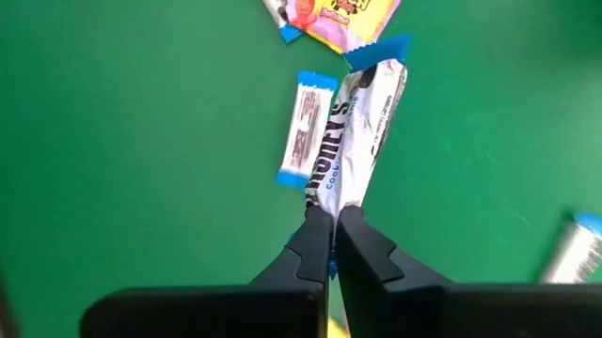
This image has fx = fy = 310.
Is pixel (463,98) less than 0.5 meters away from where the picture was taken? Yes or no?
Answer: yes
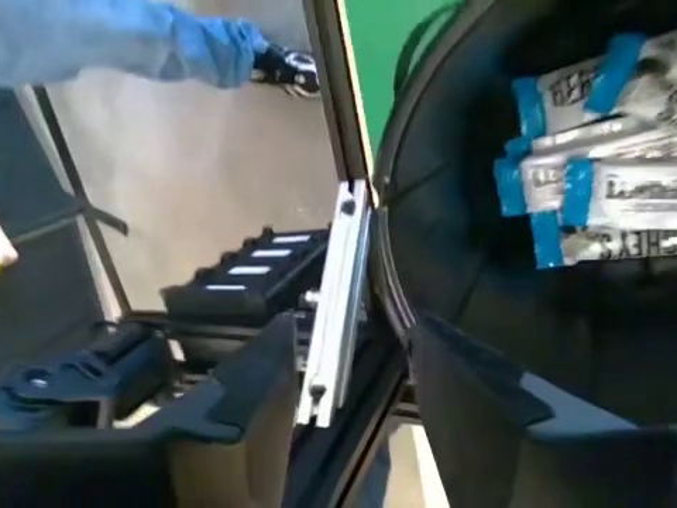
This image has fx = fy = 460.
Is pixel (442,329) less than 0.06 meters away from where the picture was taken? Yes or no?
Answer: no
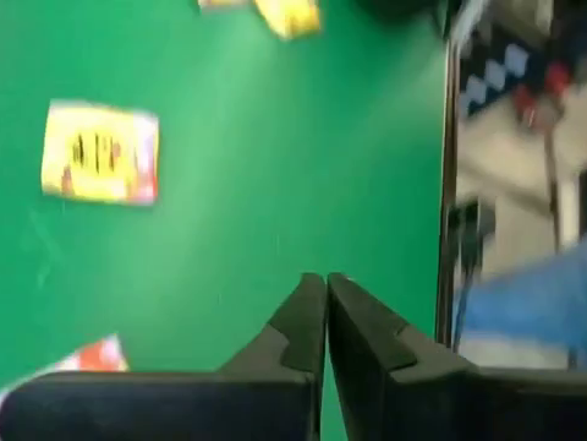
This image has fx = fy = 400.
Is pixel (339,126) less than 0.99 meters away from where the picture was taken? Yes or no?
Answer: yes
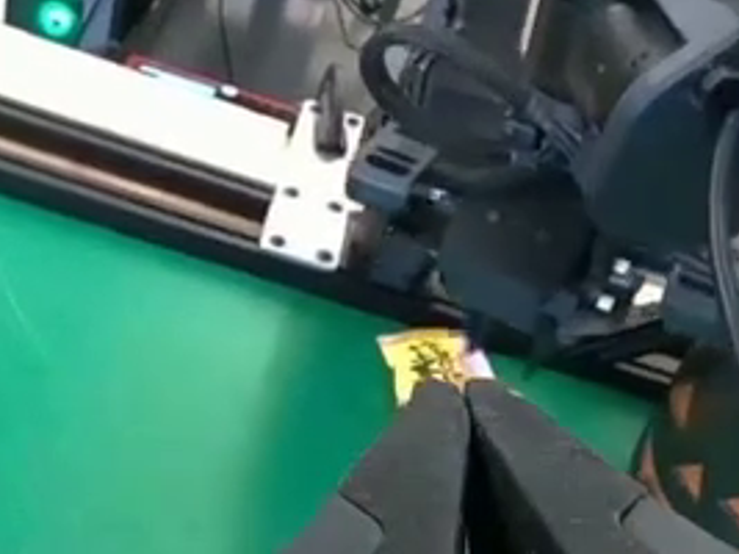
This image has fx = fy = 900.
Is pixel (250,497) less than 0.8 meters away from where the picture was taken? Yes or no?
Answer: yes
